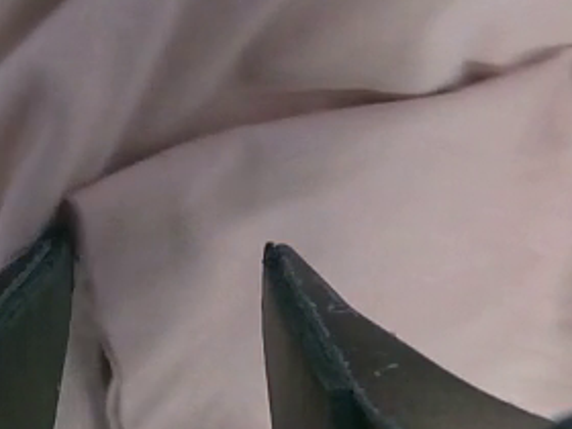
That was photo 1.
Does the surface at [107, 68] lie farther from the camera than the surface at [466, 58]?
nope
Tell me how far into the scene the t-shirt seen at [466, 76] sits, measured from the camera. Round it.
18 cm
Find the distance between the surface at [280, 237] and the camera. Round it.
17 cm
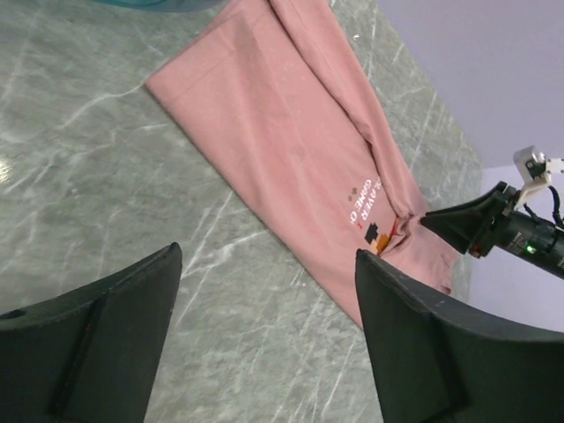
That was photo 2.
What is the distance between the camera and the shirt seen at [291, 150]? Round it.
39 cm
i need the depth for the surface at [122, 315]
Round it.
9 cm
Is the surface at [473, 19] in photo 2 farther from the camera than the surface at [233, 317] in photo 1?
yep
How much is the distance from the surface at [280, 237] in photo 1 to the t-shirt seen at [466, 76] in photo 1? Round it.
5 cm
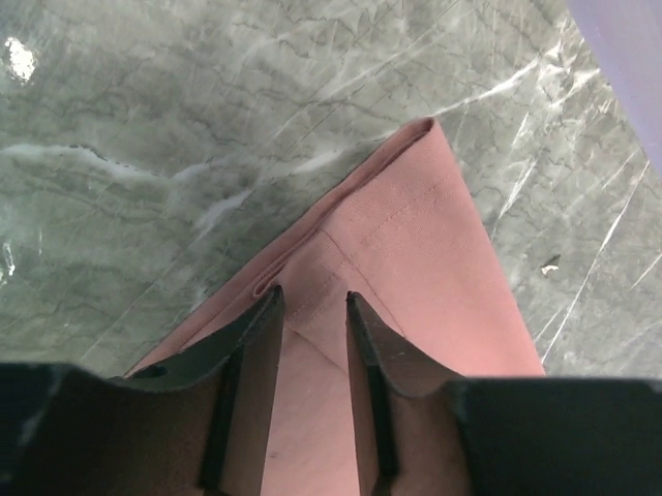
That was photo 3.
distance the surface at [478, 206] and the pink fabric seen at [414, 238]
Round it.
4 cm
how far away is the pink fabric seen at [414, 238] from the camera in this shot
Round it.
18 cm
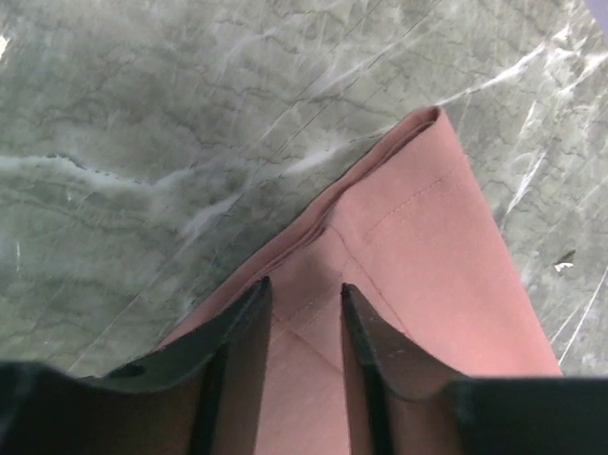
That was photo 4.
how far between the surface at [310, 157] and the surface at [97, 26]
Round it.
7 cm
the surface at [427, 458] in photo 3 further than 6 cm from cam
nope
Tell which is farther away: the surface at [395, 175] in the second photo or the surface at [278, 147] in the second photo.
the surface at [395, 175] in the second photo
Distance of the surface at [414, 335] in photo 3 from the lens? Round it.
19 cm
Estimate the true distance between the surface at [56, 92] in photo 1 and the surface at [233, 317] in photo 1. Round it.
7 cm
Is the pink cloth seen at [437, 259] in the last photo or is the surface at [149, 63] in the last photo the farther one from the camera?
the pink cloth seen at [437, 259] in the last photo
